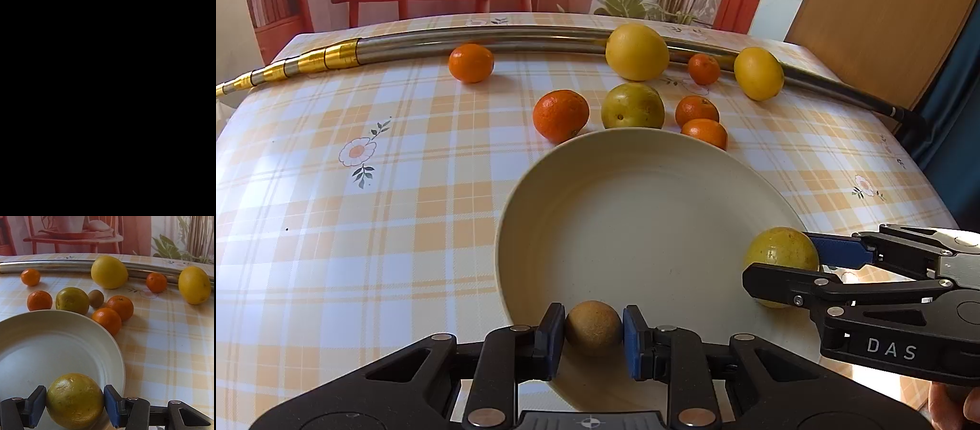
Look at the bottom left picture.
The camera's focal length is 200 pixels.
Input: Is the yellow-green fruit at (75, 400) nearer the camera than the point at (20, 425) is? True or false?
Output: false
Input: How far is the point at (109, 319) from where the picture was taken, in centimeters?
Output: 23.0 cm
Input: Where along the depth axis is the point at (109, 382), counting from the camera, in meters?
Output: 0.183 m
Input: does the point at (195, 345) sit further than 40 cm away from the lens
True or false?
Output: false
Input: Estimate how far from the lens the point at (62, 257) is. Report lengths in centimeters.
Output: 47.7 cm
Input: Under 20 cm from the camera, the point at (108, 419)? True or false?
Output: true
